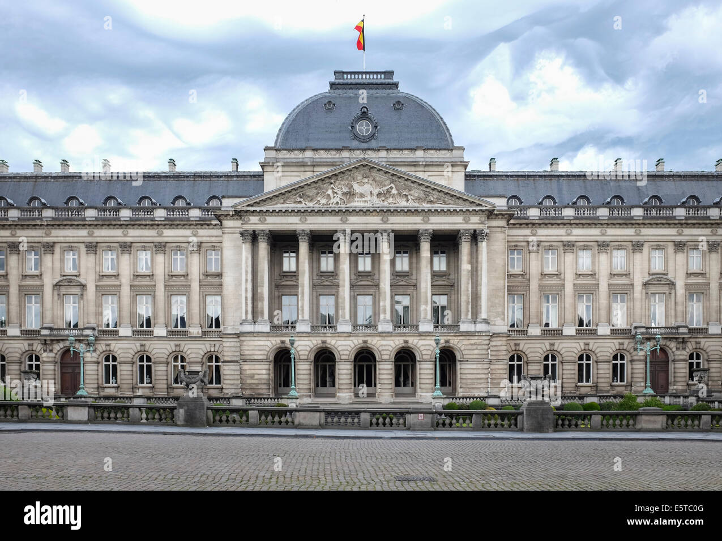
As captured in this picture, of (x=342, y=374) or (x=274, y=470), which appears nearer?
(x=274, y=470)

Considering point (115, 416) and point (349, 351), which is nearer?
point (115, 416)

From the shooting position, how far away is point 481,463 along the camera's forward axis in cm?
2047

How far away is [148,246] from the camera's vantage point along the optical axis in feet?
197

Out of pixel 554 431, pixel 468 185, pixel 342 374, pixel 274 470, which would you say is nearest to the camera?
pixel 274 470

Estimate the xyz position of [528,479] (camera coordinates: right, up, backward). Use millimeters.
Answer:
(4463, -5570, -17389)

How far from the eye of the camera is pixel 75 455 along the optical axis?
829 inches

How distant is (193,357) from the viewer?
194 ft

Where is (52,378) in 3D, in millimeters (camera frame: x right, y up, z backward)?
(-27511, -9666, -58389)

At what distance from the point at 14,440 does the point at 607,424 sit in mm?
25591

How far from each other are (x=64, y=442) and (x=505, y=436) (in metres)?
18.1

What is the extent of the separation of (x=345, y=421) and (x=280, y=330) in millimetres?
24342

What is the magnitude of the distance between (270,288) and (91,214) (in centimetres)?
1783

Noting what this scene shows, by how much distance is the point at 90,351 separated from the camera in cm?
5775

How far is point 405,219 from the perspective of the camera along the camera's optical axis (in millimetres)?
54954

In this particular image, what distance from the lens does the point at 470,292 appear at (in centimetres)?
5543

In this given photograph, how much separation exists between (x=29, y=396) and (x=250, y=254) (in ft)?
72.0

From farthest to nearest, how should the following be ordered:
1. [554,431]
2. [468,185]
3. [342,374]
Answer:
[468,185], [342,374], [554,431]

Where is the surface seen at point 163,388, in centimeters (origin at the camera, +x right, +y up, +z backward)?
(-1775, -1063, -5895)

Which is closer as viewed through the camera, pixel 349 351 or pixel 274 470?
pixel 274 470

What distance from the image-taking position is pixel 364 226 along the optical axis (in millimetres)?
54843

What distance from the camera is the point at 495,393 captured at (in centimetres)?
5340

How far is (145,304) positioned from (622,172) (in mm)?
47357
